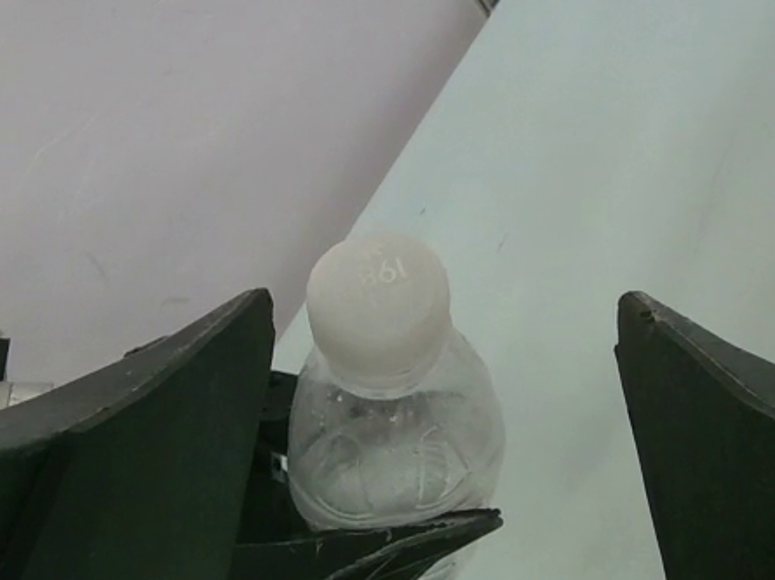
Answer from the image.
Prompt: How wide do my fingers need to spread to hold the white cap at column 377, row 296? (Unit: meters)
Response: 0.033 m

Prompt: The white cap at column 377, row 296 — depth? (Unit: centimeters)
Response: 15.7 cm

